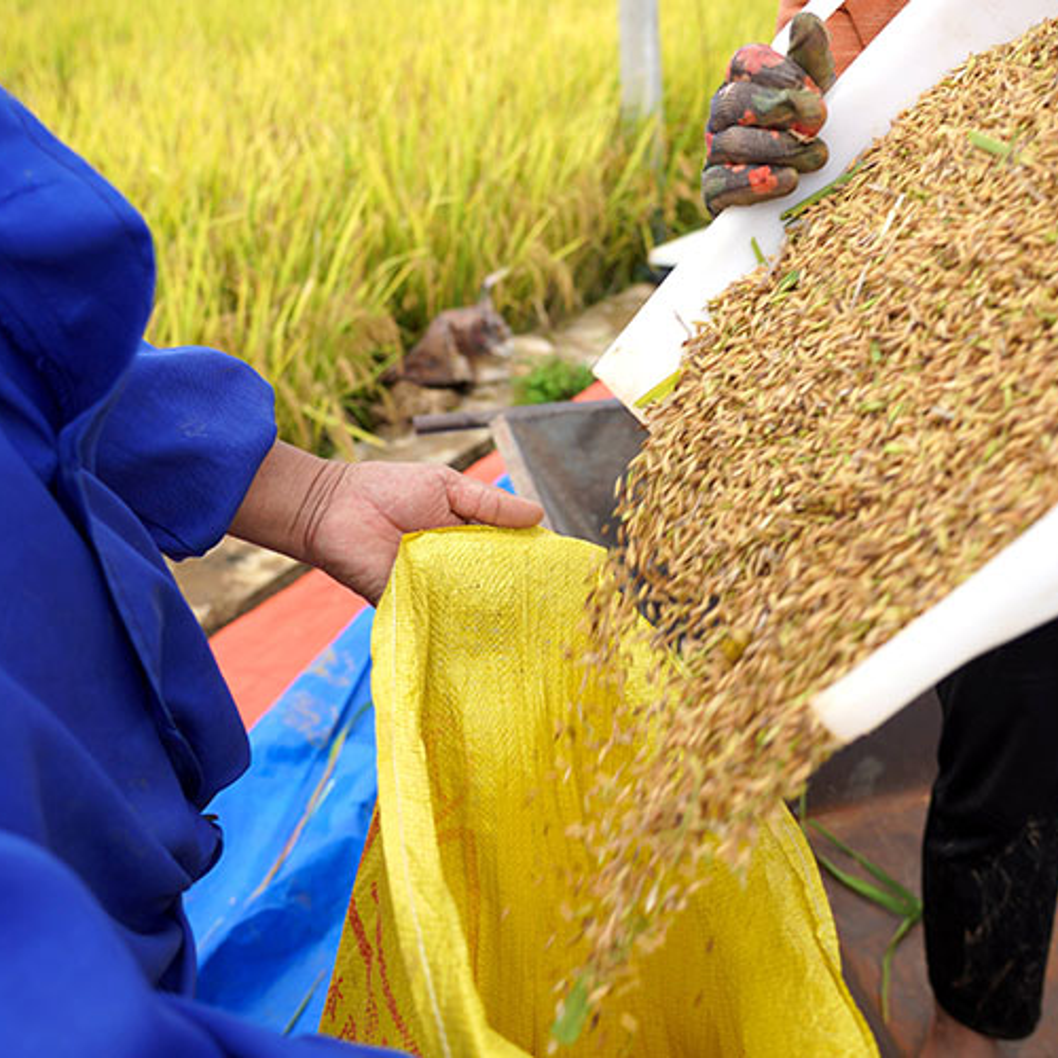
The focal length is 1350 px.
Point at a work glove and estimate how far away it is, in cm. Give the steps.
Position in the image: (769, 119)
Edges: (716, 214), (815, 20)
Size in the image = √((815 − 716)² + (214 − 20)²) = 218 px
Actual size ≈ 16.0 cm
Distance from the camera = focal length × actual size ÷ size in the image = 1350 × 16.0 ÷ 218 = 99.1 cm
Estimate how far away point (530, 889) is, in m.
1.00
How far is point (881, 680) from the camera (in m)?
0.65
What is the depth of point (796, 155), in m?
0.99
